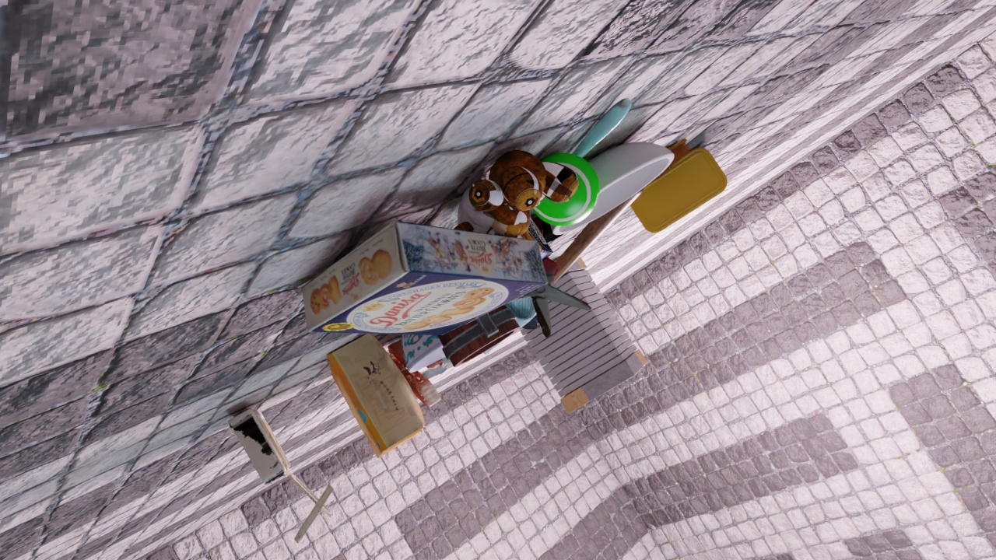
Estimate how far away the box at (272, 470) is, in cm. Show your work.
Edge pixels: (232, 406), (305, 535)
True span ~ 19.4 cm
Span in pixels = sqrt((305 - 232)**2 + (535 - 406)**2) = 148 px
Focal length ~ 710 px
Depth = focal length * true span / span in pixels = 710 * 19.4 / 148 = 93.1 cm
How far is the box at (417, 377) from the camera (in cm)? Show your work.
Edge pixels: (390, 344), (434, 404)
True span ~ 10.8 cm
Span in pixels = sqrt((434 - 390)**2 + (404 - 344)**2) = 74 px
Depth = focal length * true span / span in pixels = 710 * 10.8 / 74 = 103.6 cm
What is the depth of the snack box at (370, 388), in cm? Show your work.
Edge pixels: (347, 342), (404, 441)
True span ~ 15.9 cm
Span in pixels = sqrt((404 - 347)**2 + (441 - 342)**2) = 114 px
Depth = focal length * true span / span in pixels = 710 * 15.9 / 114 = 99.0 cm
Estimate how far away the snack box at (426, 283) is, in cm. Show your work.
Edge pixels: (308, 282), (547, 282)
True span ~ 19.4 cm
Span in pixels = 547 - 308 = 239 px
Depth = focal length * true span / span in pixels = 710 * 19.4 / 239 = 57.6 cm
